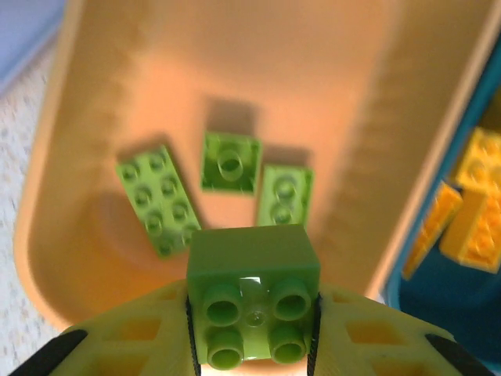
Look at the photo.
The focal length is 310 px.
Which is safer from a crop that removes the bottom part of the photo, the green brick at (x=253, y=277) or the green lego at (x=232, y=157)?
the green lego
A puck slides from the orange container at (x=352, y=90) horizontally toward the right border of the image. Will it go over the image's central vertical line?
no
